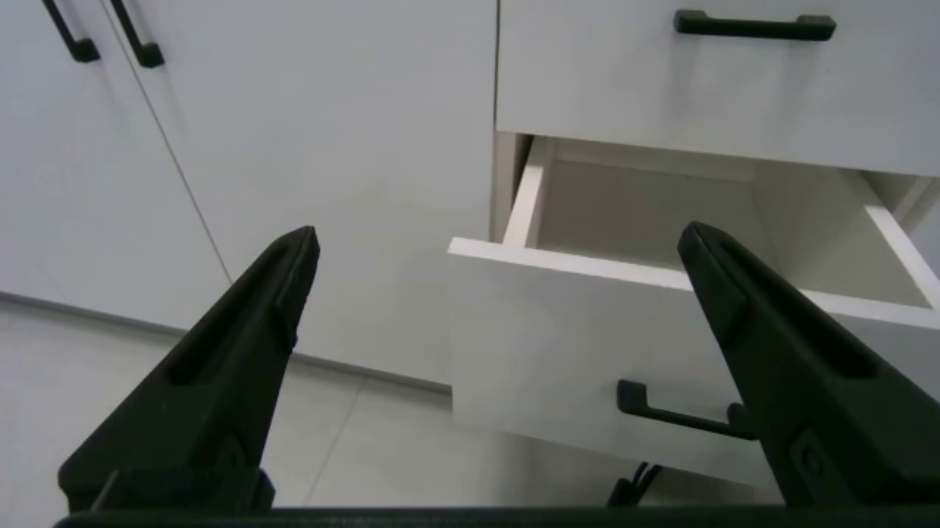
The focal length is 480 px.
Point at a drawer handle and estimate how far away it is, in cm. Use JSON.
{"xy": [814, 28], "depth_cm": 33.0}
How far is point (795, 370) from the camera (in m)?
0.086
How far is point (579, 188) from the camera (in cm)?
66.9
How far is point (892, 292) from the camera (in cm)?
38.3
